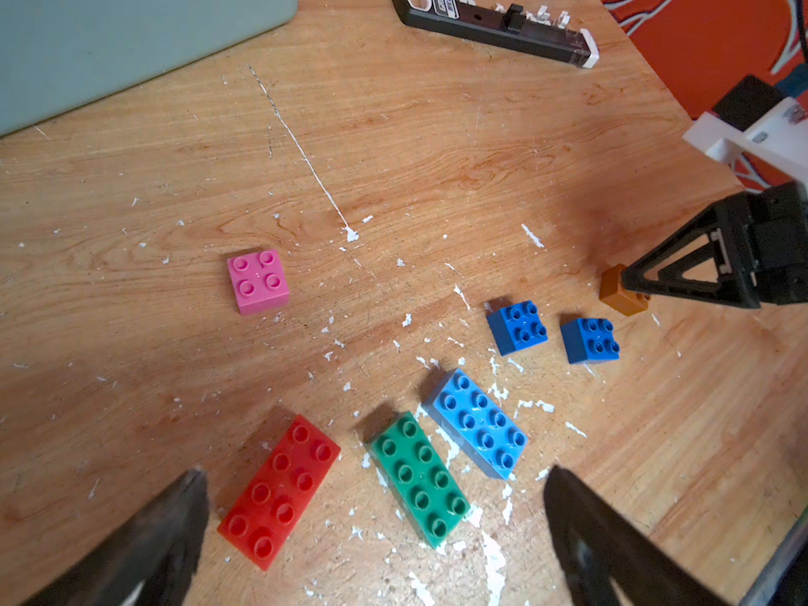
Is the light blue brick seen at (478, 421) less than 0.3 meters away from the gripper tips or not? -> Yes
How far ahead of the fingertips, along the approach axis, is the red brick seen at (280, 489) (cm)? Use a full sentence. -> The red brick seen at (280, 489) lies ahead of the gripper tips, along the gripper axis, by 5.5 centimeters.
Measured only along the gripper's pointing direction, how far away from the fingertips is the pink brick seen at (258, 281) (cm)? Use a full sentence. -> The axial distance from the jaws to the pink brick seen at (258, 281) is 13.5 centimeters.
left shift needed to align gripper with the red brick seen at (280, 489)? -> Yes
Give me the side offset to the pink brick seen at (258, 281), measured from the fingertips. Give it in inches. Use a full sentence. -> The left/right gap between the gripper fingers and the pink brick seen at (258, 281) measures 2.8 inches left.
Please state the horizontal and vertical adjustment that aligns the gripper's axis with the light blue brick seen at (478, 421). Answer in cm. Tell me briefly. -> Move 7.1 centimeters right and 8.3 centimeters down.
